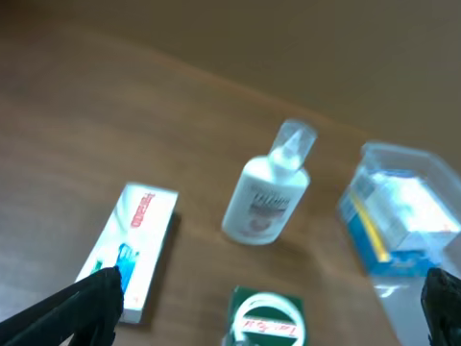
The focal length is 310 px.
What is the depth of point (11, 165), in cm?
30.1
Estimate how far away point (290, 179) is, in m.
0.276
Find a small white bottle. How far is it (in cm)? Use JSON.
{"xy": [275, 179], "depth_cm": 27.1}
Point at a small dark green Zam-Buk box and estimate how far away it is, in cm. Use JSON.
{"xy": [266, 323], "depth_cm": 24.4}
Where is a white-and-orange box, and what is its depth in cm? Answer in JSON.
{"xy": [127, 249], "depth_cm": 25.0}
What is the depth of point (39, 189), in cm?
29.3
